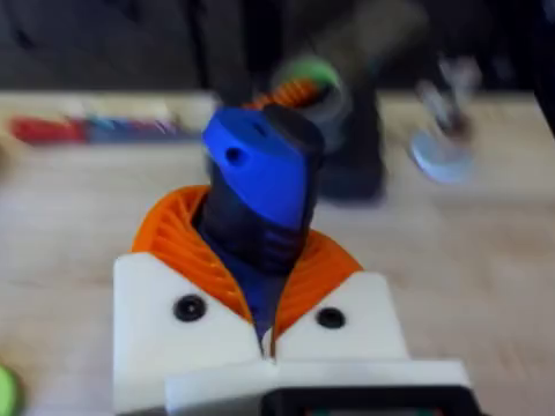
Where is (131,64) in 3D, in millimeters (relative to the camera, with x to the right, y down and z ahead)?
(-726, -715, 2060)

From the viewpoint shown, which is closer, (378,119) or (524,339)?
(524,339)

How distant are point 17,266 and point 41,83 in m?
1.803

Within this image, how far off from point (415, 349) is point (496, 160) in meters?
0.332

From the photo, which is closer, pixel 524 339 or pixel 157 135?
pixel 524 339

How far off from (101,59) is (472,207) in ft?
6.602

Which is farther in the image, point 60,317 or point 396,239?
point 396,239

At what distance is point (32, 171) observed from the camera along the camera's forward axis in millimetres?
597

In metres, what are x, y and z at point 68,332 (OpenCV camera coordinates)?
(-0.242, 0.144, 0.483)

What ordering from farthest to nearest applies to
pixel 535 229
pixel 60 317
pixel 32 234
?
pixel 535 229, pixel 32 234, pixel 60 317

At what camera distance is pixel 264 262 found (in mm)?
171

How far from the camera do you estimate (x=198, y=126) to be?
2.134 ft

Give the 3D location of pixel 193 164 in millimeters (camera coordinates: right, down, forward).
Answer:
(-124, -64, 617)

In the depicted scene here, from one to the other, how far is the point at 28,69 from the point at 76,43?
0.909 feet

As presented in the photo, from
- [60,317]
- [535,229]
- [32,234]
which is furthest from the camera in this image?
[535,229]

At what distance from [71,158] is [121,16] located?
1.966m

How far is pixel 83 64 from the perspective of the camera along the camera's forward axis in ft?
6.750

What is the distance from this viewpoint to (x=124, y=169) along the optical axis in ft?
1.993

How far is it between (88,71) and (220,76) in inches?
25.87

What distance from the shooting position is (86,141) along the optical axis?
61.8 centimetres

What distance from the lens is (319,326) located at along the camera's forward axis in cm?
13.6

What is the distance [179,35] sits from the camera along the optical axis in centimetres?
217.5

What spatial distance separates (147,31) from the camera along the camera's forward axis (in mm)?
2184
